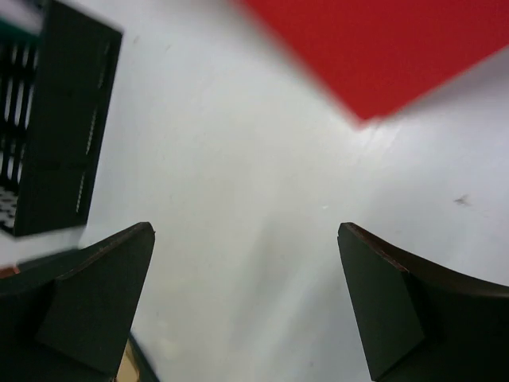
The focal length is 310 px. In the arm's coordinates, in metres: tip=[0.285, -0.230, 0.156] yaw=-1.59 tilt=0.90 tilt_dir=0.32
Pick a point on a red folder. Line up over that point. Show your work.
Red folder: pixel (380, 53)
Where the gripper would land: (314, 204)
Offset right in the picture: about 0.057 m
Offset up in the picture: about 0.129 m
Picture right, in the arm's axes = (cos(yaw), sin(yaw)) = (cos(-1.59), sin(-1.59)) = (-0.019, -1.000)
Picture up, in the arm's axes = (-sin(yaw), cos(yaw)) = (1.000, -0.019)
Move = offset right * picture right + offset up * picture up = 0.057 * (-0.019, -1.000) + 0.129 * (1.000, -0.019) = (0.128, -0.059) m
Goal = tip + move = (0.285, -0.230) + (0.128, -0.059) = (0.413, -0.289) m
Distance to move = sqrt(0.128^2 + (-0.059)^2) = 0.141 m
Lined up before moving (within 0.02 m)? 0.141 >= 0.02, so no
